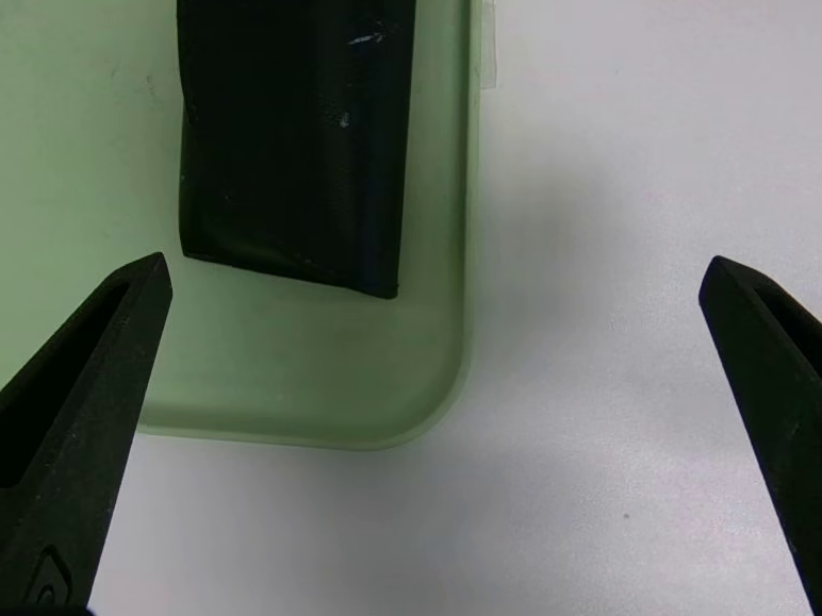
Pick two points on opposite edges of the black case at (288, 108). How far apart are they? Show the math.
Real span ≈ 6.4 cm
Edge pixels: (183, 107), (409, 110)
Span in the image = sqrt((409 - 183)^2 + (110 - 107)^2) = 226 px
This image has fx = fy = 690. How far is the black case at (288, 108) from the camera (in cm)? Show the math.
Depth = focal length * real span / span in the image = 690 * 6.4 / 226 = 19.5 cm
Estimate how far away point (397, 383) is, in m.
0.219
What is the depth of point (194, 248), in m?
0.215
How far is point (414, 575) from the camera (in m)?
0.225
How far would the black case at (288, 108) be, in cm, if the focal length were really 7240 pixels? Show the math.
Depth = focal length * real span / span in the image = 7240 * 6.4 / 226 = 205.0 cm
